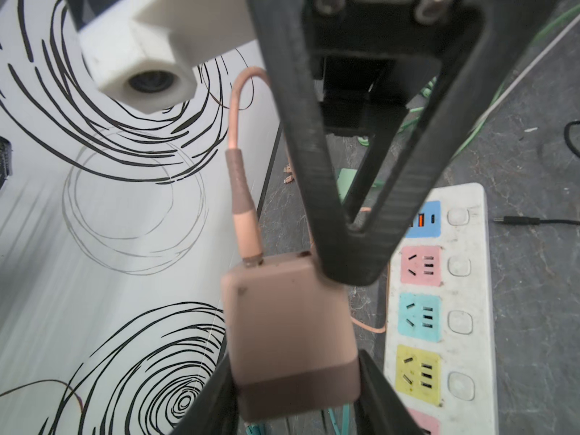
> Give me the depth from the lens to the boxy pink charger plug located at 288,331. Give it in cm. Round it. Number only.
8
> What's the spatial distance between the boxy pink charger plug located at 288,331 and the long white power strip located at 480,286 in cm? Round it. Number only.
19
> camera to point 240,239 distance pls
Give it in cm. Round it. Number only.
8
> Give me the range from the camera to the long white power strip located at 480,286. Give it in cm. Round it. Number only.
19
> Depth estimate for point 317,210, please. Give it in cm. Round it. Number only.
6
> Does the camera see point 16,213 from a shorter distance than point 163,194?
yep
